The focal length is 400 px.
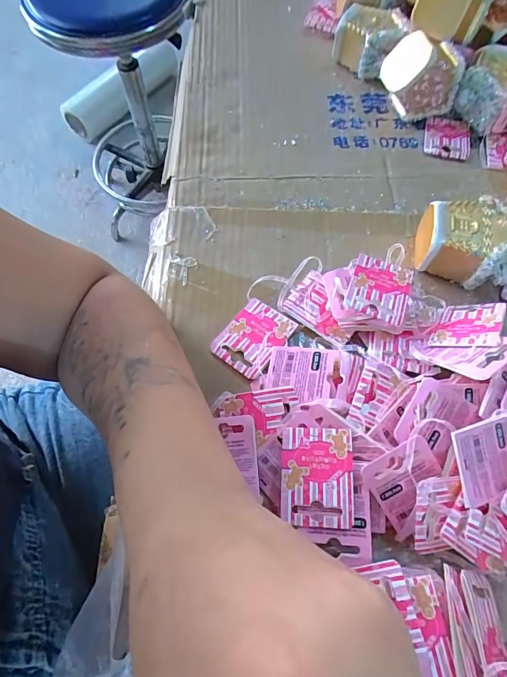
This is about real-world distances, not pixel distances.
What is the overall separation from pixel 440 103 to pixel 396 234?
0.18m

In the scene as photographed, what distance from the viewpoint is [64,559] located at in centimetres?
34.7

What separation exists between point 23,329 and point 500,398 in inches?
11.94

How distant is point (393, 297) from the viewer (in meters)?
0.31

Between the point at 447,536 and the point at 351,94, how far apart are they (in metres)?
0.45

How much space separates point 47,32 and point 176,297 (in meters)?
0.71

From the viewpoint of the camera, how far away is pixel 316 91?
47.3cm

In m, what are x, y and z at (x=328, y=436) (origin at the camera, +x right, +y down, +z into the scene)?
(0.050, 0.065, 0.265)

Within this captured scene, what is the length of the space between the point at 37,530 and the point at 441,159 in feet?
1.71

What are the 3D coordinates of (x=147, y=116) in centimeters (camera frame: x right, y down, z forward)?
(-28.4, -59.4, 107.7)

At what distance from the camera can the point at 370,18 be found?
1.480 ft

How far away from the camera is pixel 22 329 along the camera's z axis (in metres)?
0.24

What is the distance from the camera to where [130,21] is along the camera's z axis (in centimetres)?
76.2

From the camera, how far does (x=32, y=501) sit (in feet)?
1.14

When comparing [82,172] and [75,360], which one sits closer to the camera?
[75,360]

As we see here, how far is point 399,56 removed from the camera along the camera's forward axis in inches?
16.43

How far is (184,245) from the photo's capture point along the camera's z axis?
362 mm

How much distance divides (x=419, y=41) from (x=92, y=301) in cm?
40.8

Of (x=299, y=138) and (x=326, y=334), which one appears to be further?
(x=299, y=138)

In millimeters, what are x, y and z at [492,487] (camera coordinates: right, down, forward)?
(144, 89, 241)

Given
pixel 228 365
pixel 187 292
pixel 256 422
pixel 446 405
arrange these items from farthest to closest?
pixel 187 292 > pixel 228 365 > pixel 256 422 > pixel 446 405

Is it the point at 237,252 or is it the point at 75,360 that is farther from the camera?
the point at 237,252

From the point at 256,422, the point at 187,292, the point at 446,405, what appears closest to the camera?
the point at 446,405
